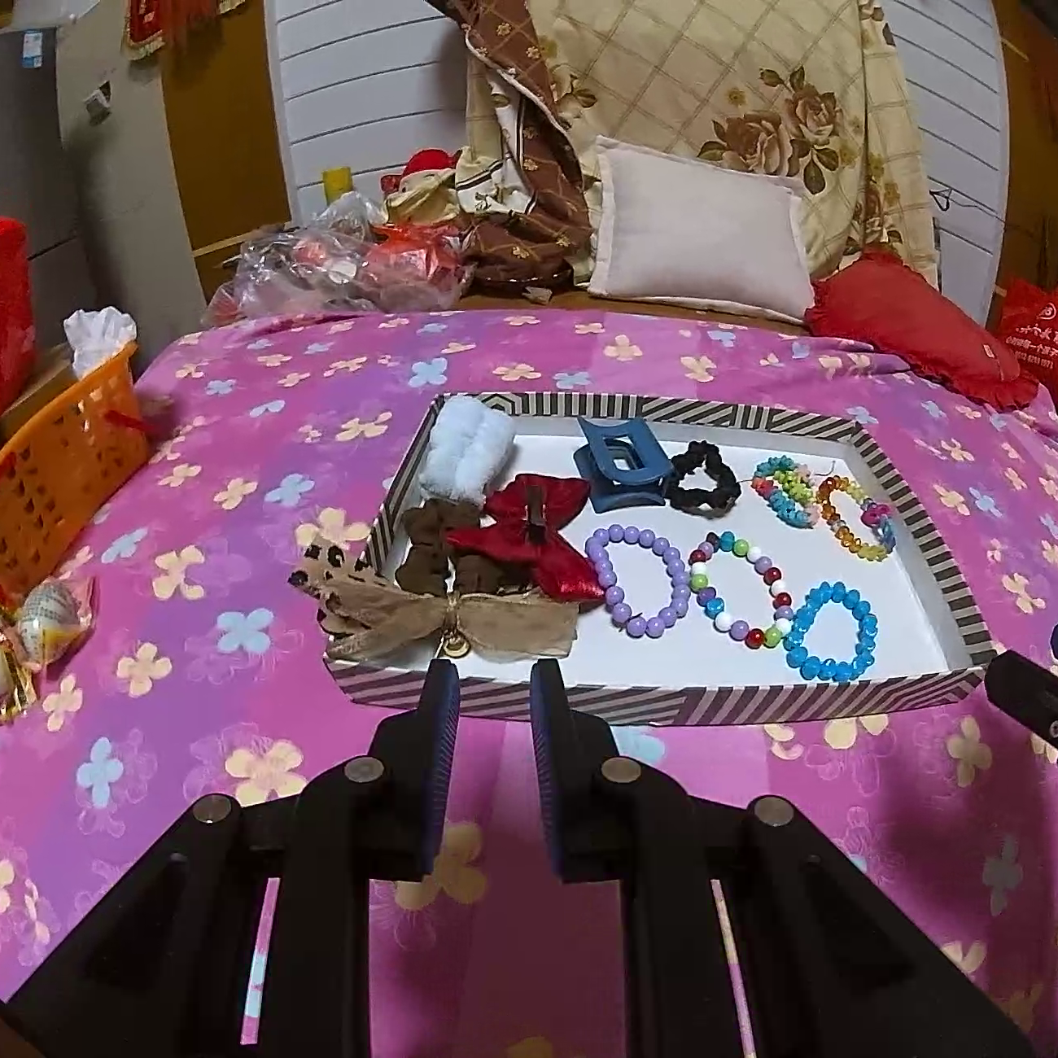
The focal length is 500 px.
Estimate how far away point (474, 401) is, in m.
0.317
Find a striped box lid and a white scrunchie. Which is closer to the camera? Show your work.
Striped box lid: pixel (662, 706), depth ≈ 18.5 cm
White scrunchie: pixel (465, 458), depth ≈ 29.0 cm
Depths: 18.5 < 29.0
Closer: striped box lid
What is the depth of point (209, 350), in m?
0.579
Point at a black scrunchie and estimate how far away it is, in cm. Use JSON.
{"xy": [701, 478], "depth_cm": 31.8}
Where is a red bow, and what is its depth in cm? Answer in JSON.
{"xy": [540, 538], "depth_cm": 24.6}
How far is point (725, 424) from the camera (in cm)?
33.3
